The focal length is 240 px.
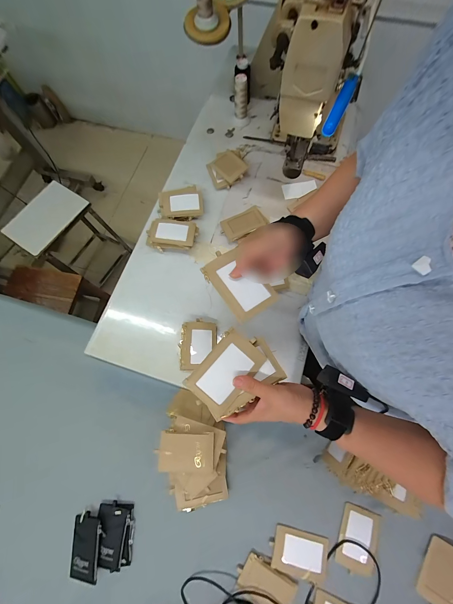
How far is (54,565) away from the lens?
47.7 cm

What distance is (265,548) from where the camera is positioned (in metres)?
0.469

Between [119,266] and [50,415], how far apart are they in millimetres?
942

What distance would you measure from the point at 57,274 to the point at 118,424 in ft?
2.455

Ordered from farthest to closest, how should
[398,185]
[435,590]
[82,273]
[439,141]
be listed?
1. [82,273]
2. [435,590]
3. [398,185]
4. [439,141]

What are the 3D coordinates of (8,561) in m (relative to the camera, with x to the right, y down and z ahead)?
(-0.460, 0.550, 0.488)

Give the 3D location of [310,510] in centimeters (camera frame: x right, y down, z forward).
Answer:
(18.2, 45.2, 48.8)

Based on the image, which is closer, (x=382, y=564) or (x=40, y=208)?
(x=382, y=564)

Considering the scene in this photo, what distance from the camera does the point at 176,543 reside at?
18.90 inches

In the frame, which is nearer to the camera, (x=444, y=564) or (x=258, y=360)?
(x=258, y=360)

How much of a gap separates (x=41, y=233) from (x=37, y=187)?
81.5 cm

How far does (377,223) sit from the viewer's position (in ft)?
0.803

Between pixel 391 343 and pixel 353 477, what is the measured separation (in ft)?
1.271

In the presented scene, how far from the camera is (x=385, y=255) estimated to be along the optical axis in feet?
0.782

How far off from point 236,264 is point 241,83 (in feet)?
2.193

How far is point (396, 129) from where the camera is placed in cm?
24.4

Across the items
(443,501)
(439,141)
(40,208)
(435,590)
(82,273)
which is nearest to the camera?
(439,141)

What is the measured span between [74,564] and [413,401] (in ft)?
2.347

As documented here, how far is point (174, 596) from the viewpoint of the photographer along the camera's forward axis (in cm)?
46.0

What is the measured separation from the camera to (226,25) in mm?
684

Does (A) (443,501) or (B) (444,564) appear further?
(B) (444,564)

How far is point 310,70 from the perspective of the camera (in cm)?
36.8

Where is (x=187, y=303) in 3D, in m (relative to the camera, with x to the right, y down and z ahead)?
(-0.103, 0.007, 0.628)
